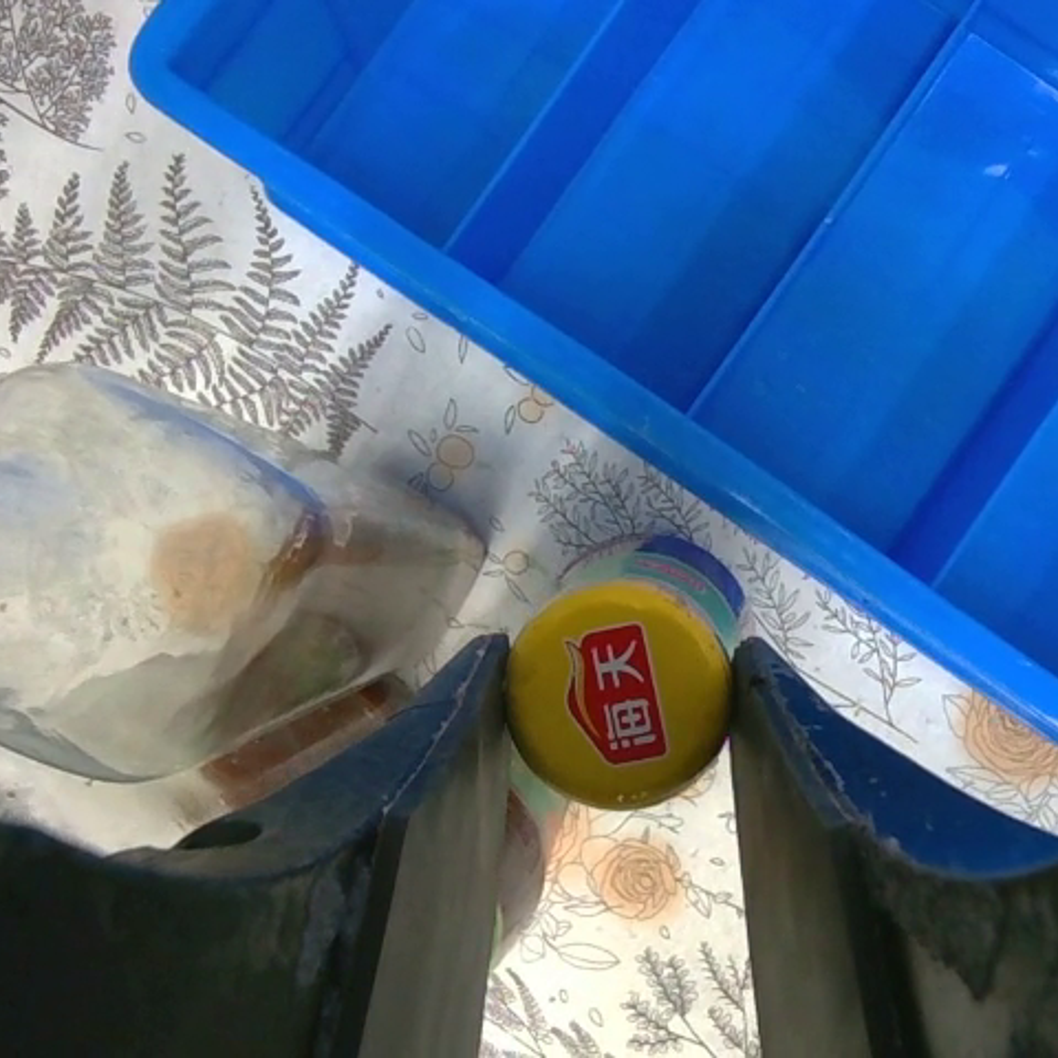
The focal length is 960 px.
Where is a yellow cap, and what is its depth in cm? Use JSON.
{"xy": [620, 660], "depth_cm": 13.2}
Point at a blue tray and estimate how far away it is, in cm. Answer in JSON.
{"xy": [1034, 285], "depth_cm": 32.2}
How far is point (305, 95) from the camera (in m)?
0.303
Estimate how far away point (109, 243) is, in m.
0.329
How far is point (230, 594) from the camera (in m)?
0.136
